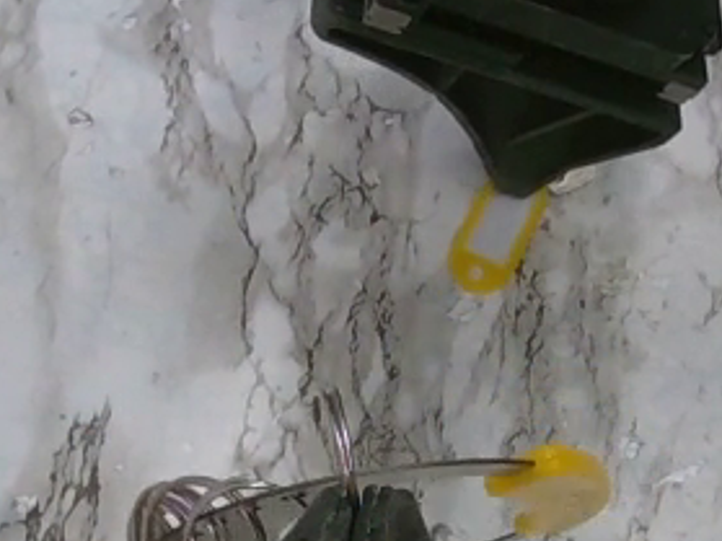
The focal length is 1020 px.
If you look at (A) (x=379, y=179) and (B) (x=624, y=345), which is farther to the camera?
(A) (x=379, y=179)

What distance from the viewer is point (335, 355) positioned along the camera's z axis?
1.054 feet

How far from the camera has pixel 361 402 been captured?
1.033 feet

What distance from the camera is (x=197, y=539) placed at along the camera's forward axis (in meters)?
0.29

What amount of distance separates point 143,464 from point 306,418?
0.05 metres

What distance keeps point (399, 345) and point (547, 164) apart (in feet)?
0.24

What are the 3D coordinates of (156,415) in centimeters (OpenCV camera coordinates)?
(-6.3, 4.5, 31.2)

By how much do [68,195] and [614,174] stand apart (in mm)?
183

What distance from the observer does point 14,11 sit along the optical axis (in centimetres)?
37.0

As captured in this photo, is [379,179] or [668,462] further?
[379,179]

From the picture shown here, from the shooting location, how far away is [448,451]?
30.9cm

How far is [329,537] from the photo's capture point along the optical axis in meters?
0.12

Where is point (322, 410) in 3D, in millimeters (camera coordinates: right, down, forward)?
(-12, 44, 314)

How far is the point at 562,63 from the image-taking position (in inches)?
9.89

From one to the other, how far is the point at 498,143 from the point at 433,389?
3.07 inches

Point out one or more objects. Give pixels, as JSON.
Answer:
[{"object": "keyring", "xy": [190, 534]}]

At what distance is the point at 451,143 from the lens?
1.159ft
